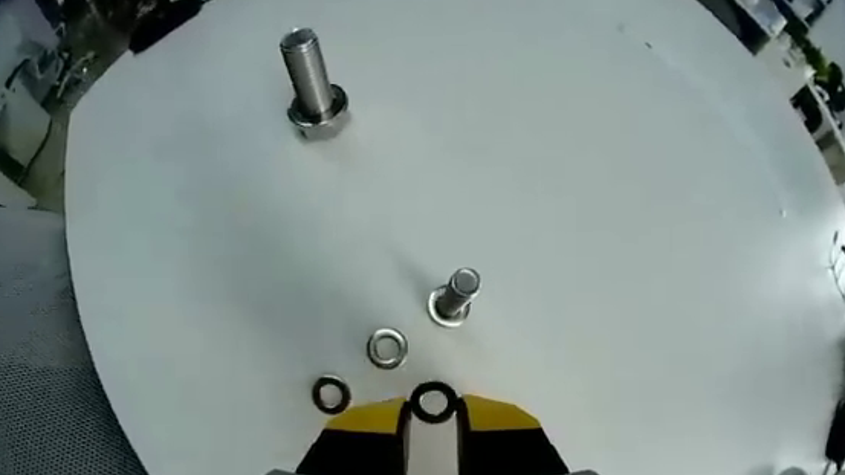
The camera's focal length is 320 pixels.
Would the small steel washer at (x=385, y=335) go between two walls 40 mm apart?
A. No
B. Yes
B
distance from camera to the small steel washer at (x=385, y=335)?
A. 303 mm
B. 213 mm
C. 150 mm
C
